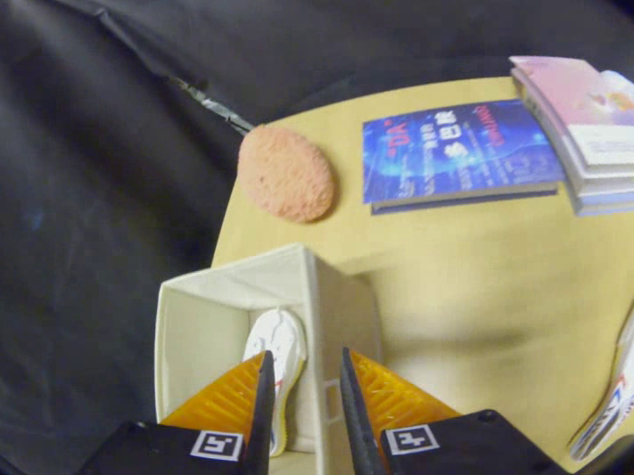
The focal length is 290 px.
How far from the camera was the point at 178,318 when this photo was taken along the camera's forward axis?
0.965 feet

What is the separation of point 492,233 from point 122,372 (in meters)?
0.738

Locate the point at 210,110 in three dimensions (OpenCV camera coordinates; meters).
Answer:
(-0.277, -0.388, 0.673)

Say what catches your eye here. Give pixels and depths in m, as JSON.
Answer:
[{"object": "blue book", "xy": [455, 154], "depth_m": 0.345}, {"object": "cream fabric storage box", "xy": [201, 315], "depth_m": 0.326}, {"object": "tan table", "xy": [486, 288], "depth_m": 0.294}]

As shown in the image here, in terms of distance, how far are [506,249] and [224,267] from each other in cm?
31.4

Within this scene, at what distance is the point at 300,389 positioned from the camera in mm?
333

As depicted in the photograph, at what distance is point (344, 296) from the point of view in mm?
261

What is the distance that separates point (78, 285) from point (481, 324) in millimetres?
656

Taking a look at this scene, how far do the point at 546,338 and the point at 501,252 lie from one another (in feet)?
0.429

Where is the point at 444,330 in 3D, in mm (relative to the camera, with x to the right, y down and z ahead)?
(148, 121, 299)

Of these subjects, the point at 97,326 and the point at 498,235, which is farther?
the point at 97,326

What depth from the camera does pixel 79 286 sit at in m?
0.417

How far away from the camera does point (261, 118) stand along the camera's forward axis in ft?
2.367

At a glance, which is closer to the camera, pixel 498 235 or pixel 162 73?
pixel 498 235

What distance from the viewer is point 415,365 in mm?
296

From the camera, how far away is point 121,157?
492 mm

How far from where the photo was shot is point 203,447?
0.057 meters

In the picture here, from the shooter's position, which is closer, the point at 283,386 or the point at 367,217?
the point at 283,386
